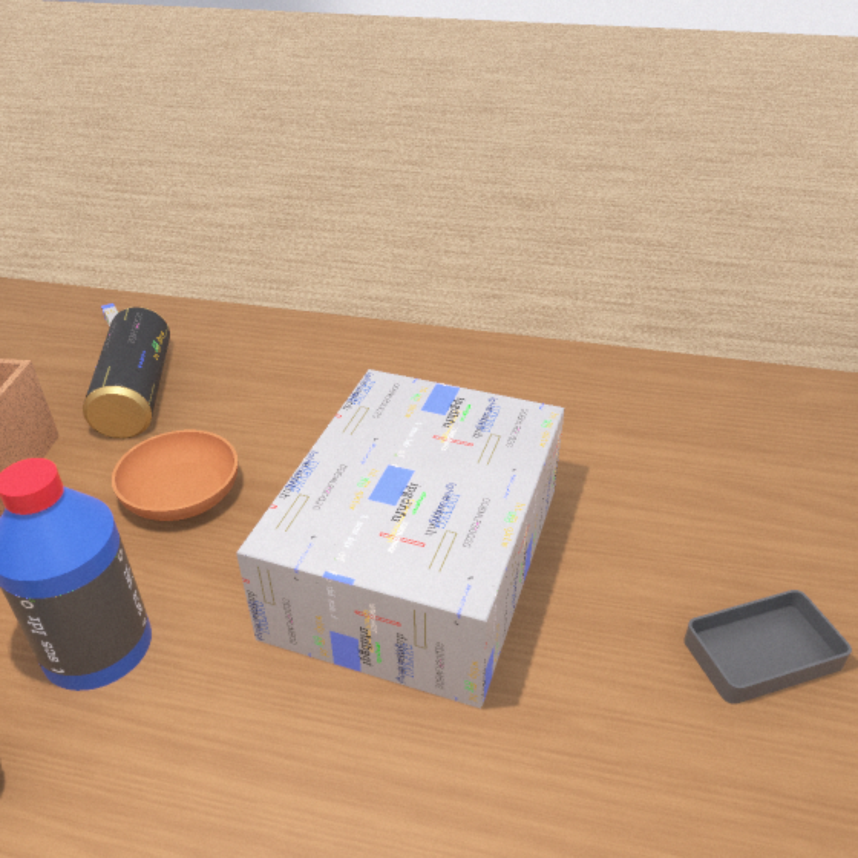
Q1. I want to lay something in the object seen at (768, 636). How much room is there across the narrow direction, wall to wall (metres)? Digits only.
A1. 0.049

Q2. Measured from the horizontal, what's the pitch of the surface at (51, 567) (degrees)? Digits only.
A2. 55

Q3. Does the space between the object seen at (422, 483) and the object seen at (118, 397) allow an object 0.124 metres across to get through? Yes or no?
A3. Yes

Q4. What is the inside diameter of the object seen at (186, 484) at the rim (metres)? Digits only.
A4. 0.086

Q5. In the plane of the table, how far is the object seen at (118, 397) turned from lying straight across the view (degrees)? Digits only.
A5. 83

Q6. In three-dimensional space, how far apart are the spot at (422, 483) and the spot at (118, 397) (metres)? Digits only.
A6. 0.284

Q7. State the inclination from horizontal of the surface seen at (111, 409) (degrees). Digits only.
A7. 90

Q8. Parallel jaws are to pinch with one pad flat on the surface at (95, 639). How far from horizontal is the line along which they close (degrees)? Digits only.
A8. 0

